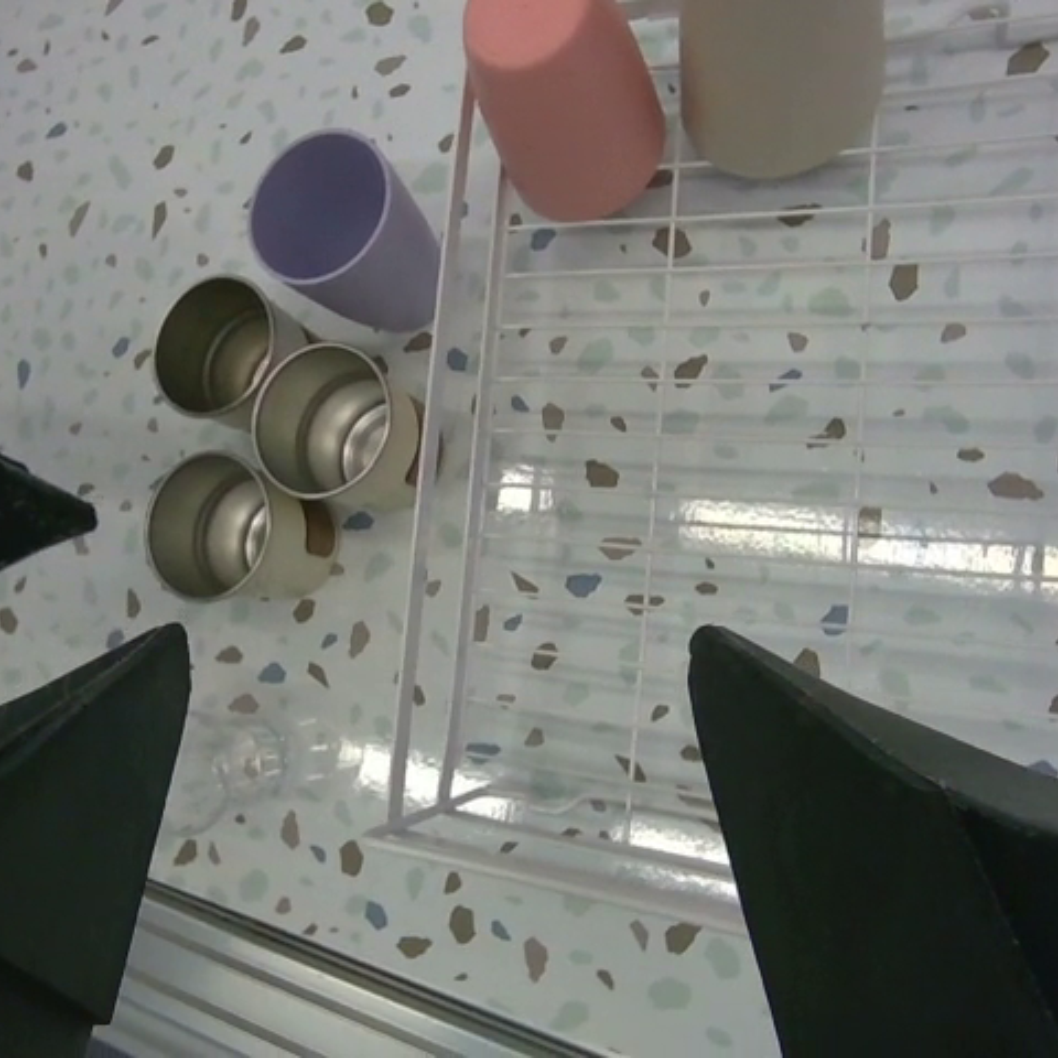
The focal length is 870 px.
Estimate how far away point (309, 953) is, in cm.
47.8
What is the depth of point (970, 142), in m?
0.40
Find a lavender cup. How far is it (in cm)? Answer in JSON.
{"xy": [342, 232], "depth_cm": 46.3}
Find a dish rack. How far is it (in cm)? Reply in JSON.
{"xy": [796, 413], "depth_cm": 41.6}
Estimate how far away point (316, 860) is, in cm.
48.2
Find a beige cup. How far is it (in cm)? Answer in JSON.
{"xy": [230, 534], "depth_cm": 49.5}
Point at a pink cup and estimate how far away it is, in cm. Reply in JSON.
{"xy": [567, 98], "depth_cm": 34.0}
